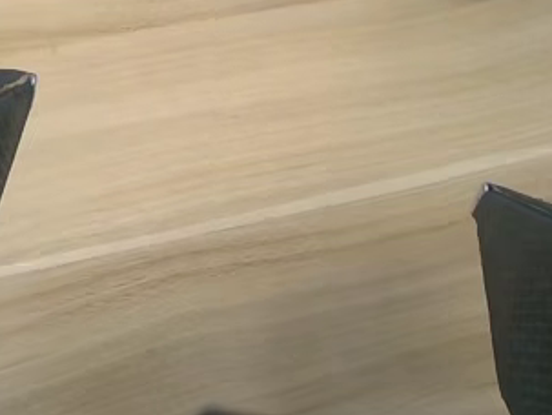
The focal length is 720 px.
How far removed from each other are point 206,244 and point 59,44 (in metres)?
0.090

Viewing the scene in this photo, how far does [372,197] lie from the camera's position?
0.221m

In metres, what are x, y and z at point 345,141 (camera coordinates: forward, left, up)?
(0.228, -0.021, 0.021)

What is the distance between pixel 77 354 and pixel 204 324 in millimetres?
36

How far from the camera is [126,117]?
0.227m

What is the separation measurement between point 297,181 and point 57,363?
0.284 feet

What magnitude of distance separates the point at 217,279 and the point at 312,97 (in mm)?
69

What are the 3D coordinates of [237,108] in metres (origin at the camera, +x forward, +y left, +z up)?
(0.232, 0.013, 0.032)

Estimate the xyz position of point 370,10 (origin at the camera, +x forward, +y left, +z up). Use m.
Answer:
(0.255, -0.034, 0.071)

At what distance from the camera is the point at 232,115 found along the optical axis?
0.753 feet

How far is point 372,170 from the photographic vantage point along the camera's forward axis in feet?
0.737

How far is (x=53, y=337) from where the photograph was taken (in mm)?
199

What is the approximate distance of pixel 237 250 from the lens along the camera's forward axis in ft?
0.693

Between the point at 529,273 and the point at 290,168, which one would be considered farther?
the point at 290,168

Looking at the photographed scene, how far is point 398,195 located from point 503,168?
0.037m

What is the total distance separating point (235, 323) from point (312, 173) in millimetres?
52

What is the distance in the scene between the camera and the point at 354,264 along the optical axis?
0.212 meters

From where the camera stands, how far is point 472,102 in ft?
0.786

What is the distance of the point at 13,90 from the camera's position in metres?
0.083

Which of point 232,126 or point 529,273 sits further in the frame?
point 232,126

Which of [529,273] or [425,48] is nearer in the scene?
[529,273]
